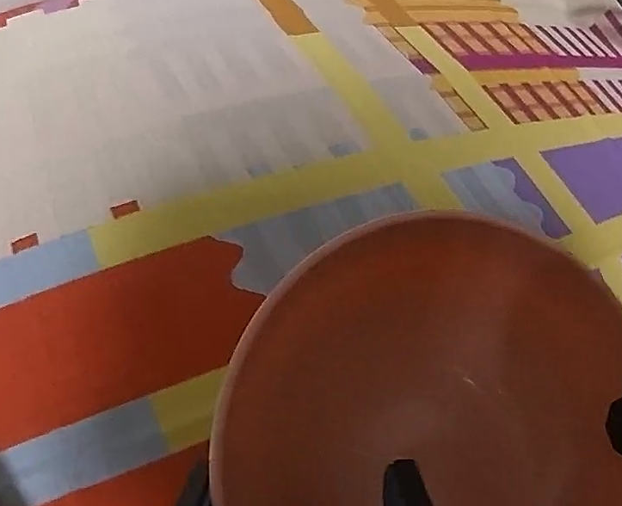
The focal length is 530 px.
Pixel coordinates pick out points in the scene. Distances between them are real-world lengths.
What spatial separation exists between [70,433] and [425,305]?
13.3 centimetres

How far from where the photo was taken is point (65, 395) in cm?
17.9

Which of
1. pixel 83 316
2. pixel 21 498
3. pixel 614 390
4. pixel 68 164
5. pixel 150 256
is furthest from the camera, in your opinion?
pixel 68 164

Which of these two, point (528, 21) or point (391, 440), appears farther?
point (528, 21)

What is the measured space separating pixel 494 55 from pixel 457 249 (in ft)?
0.963

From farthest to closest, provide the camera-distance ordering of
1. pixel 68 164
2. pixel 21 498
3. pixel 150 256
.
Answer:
pixel 68 164 > pixel 150 256 > pixel 21 498

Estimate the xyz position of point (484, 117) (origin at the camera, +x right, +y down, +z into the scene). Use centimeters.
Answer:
(11.0, -8.9, 31.9)

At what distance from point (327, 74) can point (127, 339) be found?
0.200 metres

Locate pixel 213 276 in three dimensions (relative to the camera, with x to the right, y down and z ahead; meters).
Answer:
(-0.041, 0.009, 0.219)

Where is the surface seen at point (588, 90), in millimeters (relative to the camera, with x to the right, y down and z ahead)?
(226, -142, 382)

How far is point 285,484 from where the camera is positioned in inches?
4.79

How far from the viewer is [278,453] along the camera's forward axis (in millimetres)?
123

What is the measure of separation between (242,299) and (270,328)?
0.099m

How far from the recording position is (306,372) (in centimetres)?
13.2

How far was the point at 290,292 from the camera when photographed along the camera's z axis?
0.396ft

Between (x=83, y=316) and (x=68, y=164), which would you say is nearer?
(x=83, y=316)

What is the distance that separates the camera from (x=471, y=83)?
0.339 metres

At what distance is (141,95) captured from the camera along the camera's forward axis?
27.5 cm

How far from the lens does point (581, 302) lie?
137mm

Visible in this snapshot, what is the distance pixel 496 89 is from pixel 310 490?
308mm

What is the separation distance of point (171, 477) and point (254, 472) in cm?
7.1

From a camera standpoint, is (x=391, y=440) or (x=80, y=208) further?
(x=80, y=208)

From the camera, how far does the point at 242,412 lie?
4.44 inches
